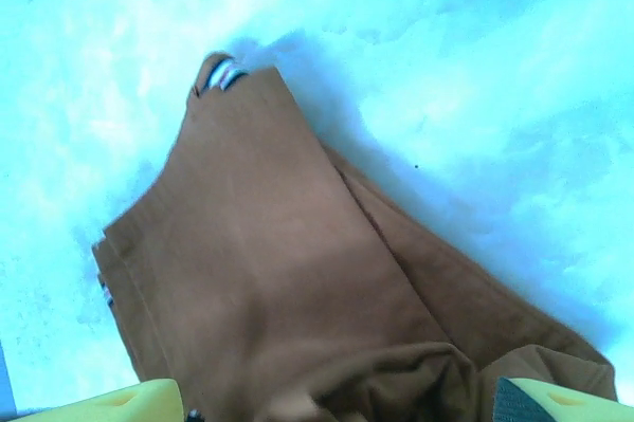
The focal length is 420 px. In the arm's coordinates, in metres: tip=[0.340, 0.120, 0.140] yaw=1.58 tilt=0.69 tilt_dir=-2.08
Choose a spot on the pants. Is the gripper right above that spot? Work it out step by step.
Pants: pixel (286, 301)
Spot straight below the gripper: (495, 289)
Offset right in the image ≈ -0.113 m
Offset up in the image ≈ -0.019 m
Image right, in the arm's axes = (cos(yaw), sin(yaw)) = (cos(1.58), sin(1.58)) = (-0.009, 1.000)
Image up, in the arm's axes = (-sin(yaw), cos(yaw)) = (-1.000, -0.009)
Move = offset right × image right + offset up × image up = -0.113 × (-0.009, 1.000) + (-0.019) × (-1.000, -0.009) = (0.020, -0.113) m
New position = tip + move = (0.340, 0.120) + (0.020, -0.113) = (0.360, 0.007) m
Length of the move = √(0.020² + (-0.113)²) = 0.115 m
Lined up (within 0.02 m)? 0.115 ≥ 0.02, so no
